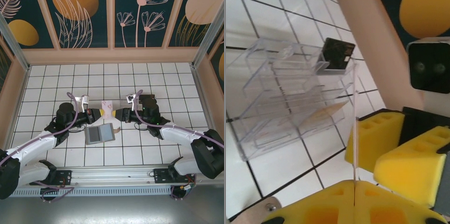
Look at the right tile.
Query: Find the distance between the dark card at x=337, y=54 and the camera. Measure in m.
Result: 0.344
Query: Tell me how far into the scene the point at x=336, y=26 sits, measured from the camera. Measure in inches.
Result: 24.9
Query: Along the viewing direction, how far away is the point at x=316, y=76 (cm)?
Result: 33.2
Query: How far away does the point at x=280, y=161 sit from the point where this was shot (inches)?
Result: 12.2
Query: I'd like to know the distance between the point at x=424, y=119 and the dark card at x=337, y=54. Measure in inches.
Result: 7.6
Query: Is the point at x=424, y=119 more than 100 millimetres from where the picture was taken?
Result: Yes.
